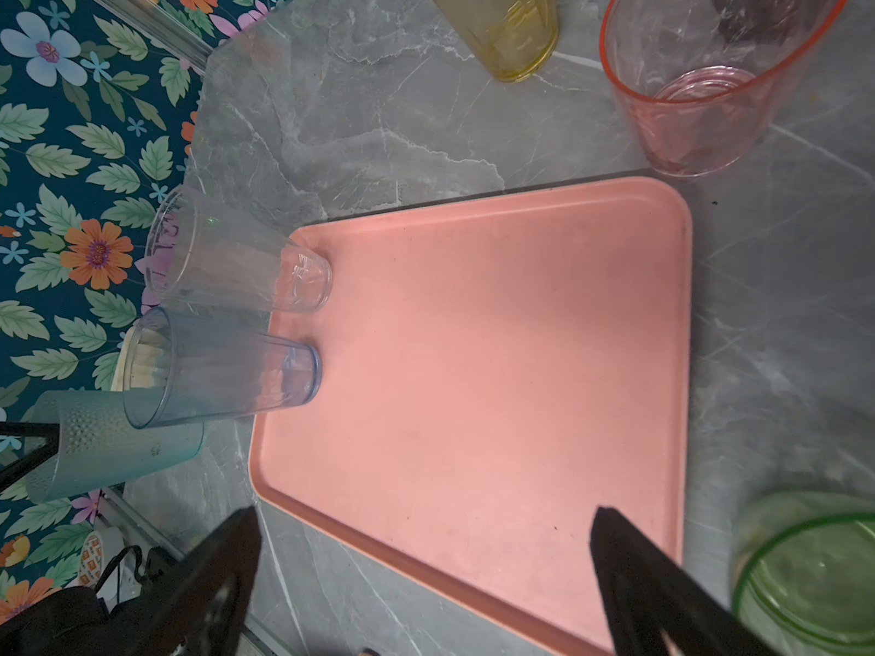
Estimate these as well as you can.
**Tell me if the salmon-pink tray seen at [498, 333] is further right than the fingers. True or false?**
true

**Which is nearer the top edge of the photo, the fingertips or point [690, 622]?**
the fingertips

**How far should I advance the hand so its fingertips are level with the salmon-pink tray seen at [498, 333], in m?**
0.178 meters

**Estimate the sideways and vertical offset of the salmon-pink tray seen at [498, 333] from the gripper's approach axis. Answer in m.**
right by 0.061 meters / down by 0.043 meters

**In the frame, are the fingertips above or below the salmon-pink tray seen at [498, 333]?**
below

